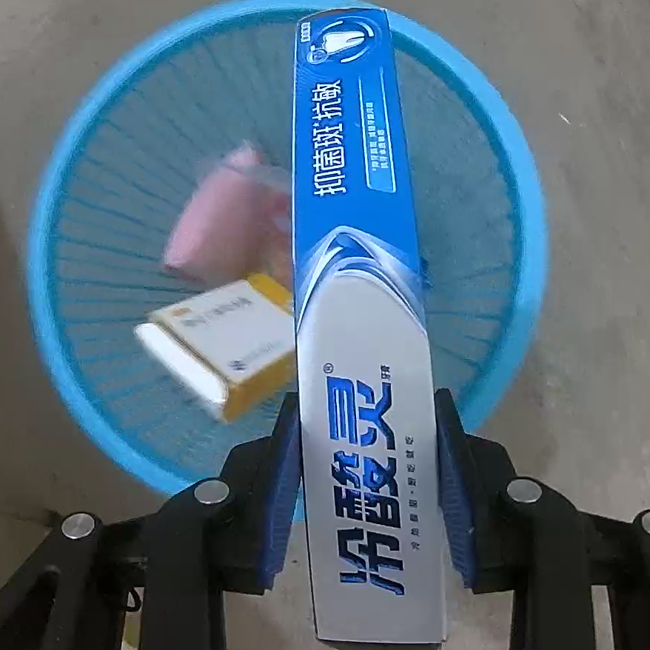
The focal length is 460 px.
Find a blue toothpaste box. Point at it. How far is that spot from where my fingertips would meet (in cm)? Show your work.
Where the fingertips would meet: at (367, 422), depth: about 12.9 cm
Blue toothpaste box: at (363, 356), depth: about 10.7 cm
Ahead = object depth - fingertip depth = 10.7 - 12.9 = -2.2 cm
Right of the fingertips: about -0.1 cm
Down from the fingertips: about -2.2 cm
Total distance = sqrt(ahead^2 + right^2 + down^2) = sqrt((-2.2)^2 + (-0.1)^2 + (-2.2)^2) = 3.1 cm
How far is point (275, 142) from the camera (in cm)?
29.6
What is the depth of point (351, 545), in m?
0.091
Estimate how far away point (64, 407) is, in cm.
40.0
